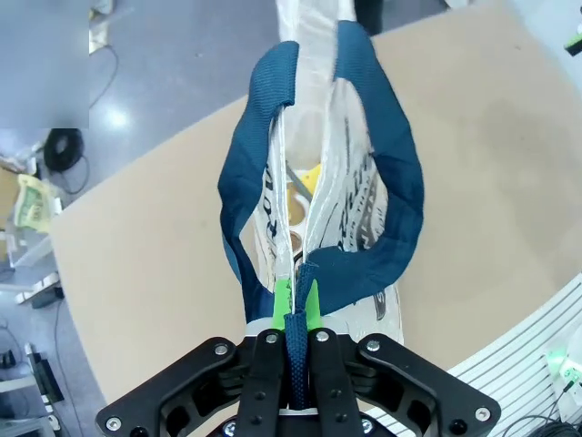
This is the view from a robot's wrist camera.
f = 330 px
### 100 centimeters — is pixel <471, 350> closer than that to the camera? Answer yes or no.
Yes

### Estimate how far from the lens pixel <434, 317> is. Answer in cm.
47.9 centimeters

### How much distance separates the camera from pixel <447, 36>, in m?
0.543 meters

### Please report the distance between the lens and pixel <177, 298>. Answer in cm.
55.2 centimeters

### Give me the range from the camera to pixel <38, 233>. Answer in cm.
158.2 centimeters

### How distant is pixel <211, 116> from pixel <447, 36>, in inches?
19.9 inches

